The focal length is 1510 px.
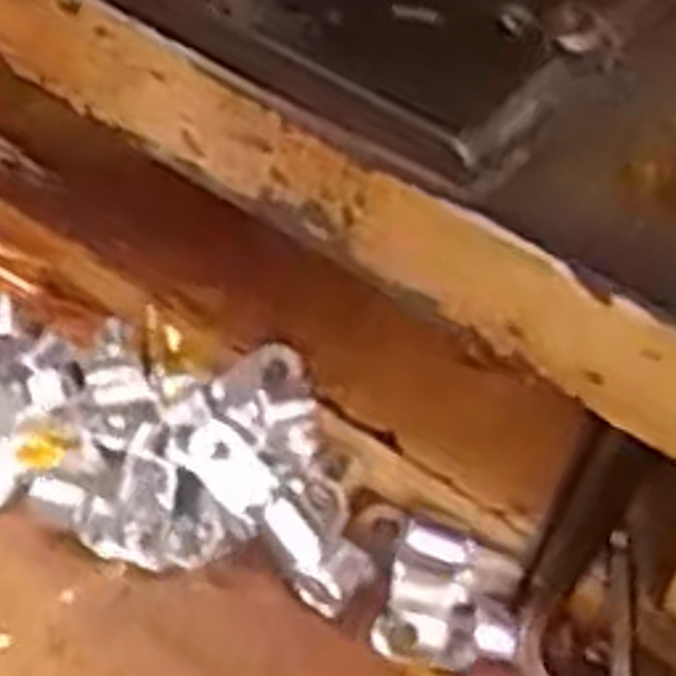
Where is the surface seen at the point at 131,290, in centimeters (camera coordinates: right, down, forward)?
(-4.8, -1.1, 34.6)

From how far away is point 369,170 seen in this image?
0.272 m

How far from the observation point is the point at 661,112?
283 millimetres

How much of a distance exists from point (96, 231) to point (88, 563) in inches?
3.44

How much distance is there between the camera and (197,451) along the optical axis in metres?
0.312

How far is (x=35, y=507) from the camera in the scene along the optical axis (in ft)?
1.011

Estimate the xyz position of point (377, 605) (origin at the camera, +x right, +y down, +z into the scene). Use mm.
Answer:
(8, 54, 300)

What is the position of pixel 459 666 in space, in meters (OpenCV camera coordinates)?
(0.024, 0.064, 0.293)

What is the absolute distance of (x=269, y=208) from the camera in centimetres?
29.7

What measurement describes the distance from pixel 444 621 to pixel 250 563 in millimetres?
41

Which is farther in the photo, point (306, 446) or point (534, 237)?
point (306, 446)

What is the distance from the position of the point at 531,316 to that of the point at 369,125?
44mm

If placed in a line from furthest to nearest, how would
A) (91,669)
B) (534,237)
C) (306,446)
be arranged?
(306,446) > (91,669) > (534,237)

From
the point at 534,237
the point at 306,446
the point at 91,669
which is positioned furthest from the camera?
the point at 306,446

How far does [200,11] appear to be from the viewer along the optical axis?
0.281 metres

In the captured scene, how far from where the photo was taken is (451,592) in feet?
0.983

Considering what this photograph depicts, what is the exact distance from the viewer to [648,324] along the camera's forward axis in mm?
250

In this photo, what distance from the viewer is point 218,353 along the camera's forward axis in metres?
0.332

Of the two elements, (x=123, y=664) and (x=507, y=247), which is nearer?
(x=507, y=247)

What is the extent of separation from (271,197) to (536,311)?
2.39 inches

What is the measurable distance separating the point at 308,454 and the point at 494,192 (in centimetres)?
8.0

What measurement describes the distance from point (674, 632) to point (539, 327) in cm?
6.7

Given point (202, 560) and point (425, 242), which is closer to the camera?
point (425, 242)
